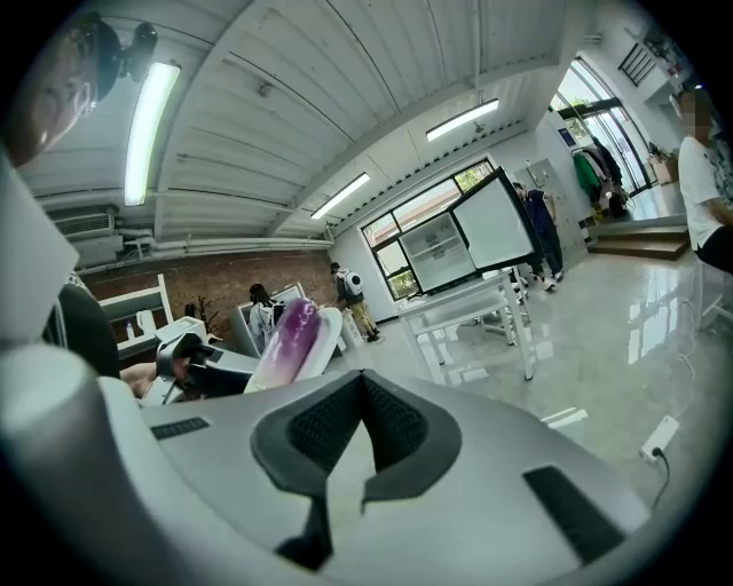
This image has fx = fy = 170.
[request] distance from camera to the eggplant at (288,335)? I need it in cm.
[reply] 17.8 cm
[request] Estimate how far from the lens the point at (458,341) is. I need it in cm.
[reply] 188.1 cm
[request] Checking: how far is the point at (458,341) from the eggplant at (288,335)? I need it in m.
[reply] 2.163 m
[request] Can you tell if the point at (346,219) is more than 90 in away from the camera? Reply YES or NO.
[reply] YES
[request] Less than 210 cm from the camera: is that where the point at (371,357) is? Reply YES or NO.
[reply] NO
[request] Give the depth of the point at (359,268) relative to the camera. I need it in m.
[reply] 4.516 m
